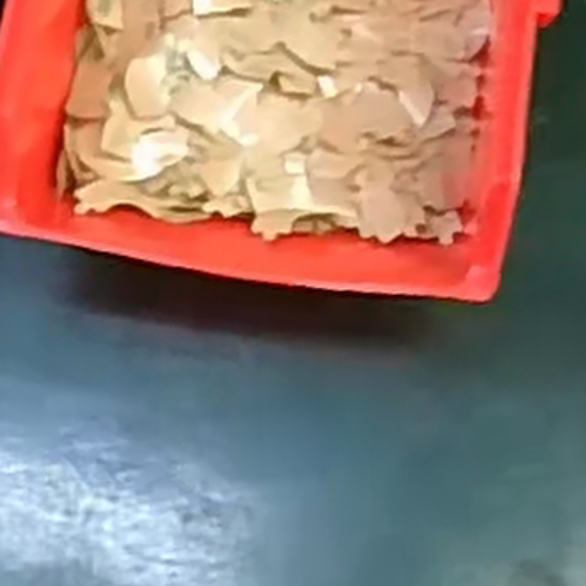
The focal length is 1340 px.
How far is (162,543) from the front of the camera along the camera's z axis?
326 millimetres

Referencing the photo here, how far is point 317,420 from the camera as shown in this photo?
338mm

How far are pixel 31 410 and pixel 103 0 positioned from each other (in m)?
0.109

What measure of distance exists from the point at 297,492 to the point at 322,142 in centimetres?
9.0

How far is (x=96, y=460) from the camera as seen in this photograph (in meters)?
0.331

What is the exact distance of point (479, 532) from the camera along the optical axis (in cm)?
33.0

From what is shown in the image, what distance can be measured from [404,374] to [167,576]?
7.9cm

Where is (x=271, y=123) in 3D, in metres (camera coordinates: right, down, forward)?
(-0.006, -0.044, 0.346)

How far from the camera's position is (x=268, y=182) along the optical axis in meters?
0.343

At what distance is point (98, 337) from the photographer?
0.346m

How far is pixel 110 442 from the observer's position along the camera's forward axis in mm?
332

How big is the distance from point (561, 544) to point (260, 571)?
0.073 metres

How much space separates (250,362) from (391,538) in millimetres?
56

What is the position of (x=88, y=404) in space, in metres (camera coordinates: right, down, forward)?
(-0.052, 0.028, 0.335)

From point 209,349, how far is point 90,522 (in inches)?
2.12

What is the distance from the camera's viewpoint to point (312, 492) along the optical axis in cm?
33.1

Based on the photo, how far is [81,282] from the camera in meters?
0.350

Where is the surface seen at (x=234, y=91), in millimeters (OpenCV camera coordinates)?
(-15, -52, 345)
